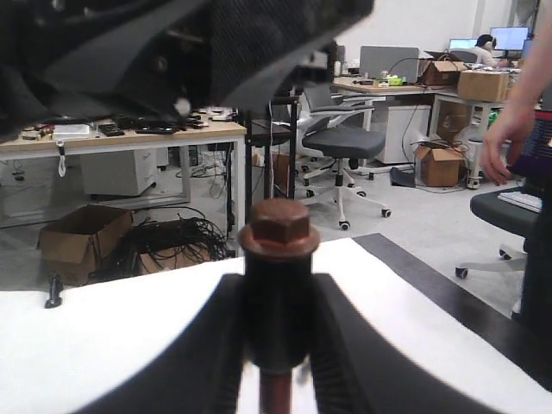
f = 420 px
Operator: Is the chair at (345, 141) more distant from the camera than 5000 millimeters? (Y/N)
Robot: N
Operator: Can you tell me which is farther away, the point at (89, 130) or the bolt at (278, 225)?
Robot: The point at (89, 130)
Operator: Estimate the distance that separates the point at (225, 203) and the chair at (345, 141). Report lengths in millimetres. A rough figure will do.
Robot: 976 millimeters
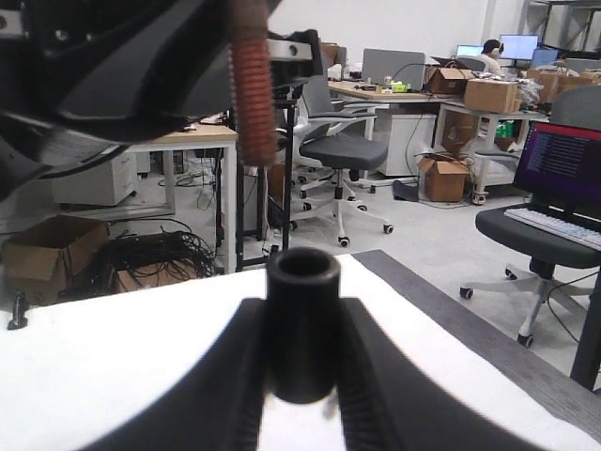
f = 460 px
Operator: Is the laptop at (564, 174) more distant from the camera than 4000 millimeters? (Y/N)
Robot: N
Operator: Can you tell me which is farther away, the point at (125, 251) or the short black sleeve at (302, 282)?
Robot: The point at (125, 251)
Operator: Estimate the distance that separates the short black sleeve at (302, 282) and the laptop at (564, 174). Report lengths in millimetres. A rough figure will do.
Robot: 2167 millimeters
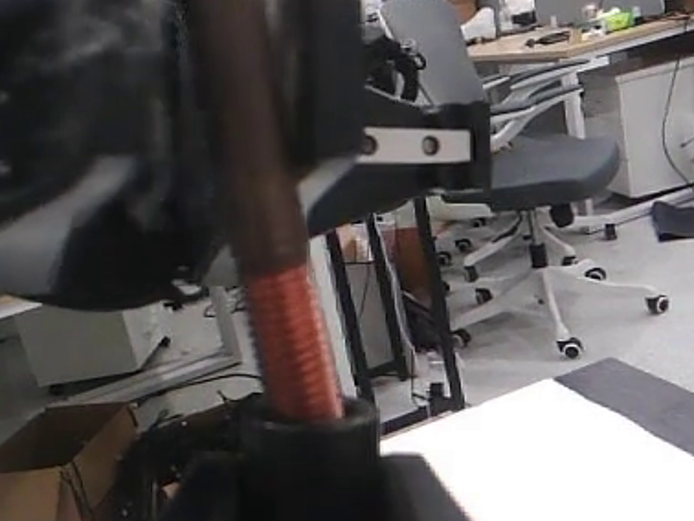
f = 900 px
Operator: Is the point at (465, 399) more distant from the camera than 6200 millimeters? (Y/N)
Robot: N
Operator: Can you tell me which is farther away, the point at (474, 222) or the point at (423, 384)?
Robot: The point at (474, 222)
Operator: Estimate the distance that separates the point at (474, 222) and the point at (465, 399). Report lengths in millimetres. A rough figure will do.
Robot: 1128 millimeters
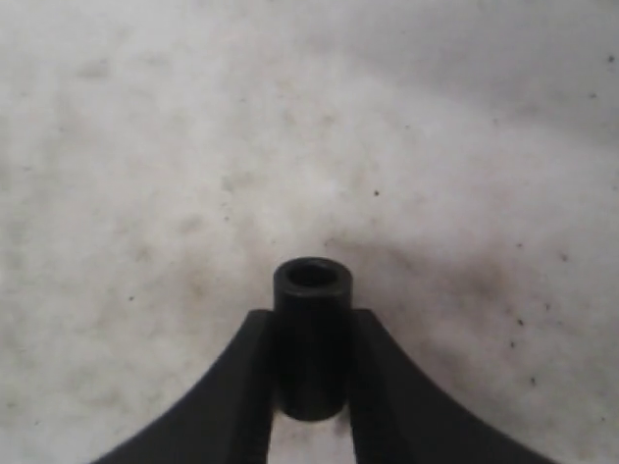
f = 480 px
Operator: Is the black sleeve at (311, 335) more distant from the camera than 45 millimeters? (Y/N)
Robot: Y
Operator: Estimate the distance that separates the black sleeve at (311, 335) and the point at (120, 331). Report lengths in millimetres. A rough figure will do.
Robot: 75 millimeters
